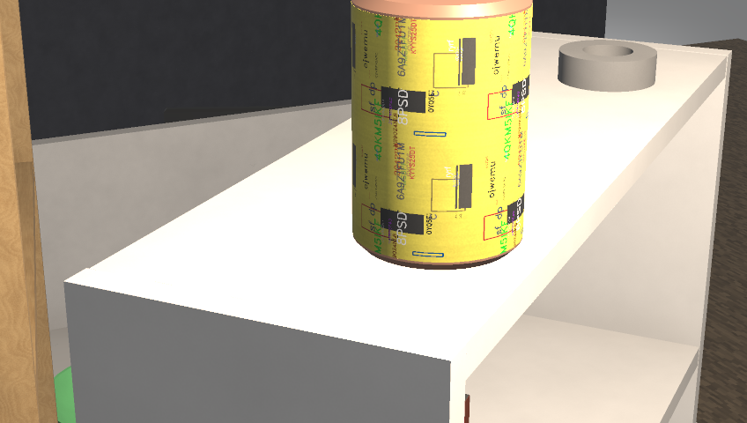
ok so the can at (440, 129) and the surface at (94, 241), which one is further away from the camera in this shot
The surface at (94, 241).
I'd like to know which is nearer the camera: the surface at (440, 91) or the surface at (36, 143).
The surface at (440, 91).
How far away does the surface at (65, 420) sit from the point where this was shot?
Approximately 1.301 metres.
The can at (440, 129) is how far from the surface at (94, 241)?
Approximately 1.090 metres.
